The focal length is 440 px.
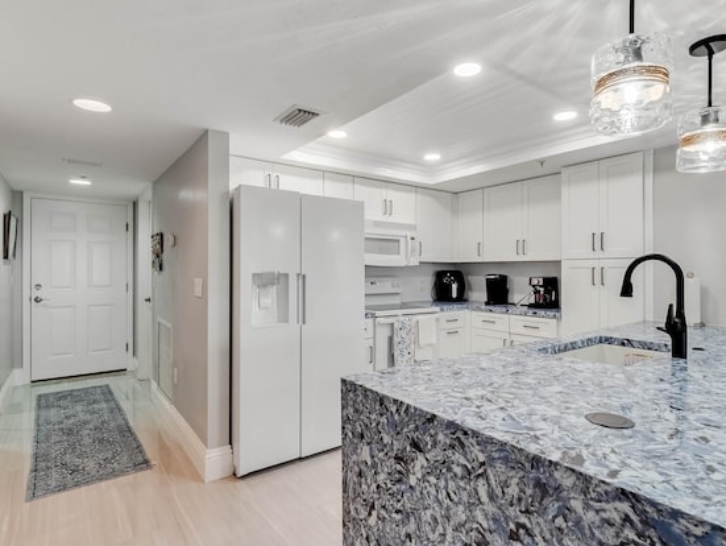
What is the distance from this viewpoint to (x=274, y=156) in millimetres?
3356

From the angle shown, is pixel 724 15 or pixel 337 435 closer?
pixel 724 15

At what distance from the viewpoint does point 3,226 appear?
4070 mm

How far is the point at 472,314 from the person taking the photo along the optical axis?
4.44 m

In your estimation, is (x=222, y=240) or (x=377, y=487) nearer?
(x=377, y=487)

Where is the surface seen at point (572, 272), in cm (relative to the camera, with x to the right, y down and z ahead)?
(179, -1, 372)

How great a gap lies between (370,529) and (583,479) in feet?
2.28

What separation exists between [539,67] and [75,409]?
14.9ft

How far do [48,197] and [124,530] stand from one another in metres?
4.21

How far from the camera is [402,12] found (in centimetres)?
150

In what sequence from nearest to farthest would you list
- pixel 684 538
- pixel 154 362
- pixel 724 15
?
pixel 684 538 → pixel 724 15 → pixel 154 362

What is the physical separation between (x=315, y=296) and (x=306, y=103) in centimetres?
128

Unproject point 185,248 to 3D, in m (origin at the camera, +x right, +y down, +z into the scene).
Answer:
(-1.29, -0.18, 3.26)

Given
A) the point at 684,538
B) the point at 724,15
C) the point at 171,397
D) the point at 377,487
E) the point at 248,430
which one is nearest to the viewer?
the point at 684,538

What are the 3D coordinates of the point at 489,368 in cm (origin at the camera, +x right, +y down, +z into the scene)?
(41, 31, 143)

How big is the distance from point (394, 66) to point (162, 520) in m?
2.48

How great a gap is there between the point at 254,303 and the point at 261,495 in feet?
3.66

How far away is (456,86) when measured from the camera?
2392 millimetres

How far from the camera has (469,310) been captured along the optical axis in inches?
176

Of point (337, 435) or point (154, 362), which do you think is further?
point (154, 362)

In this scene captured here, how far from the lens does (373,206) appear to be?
14.0 feet

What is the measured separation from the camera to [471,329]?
444 cm

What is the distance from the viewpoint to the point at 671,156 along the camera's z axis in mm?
3142
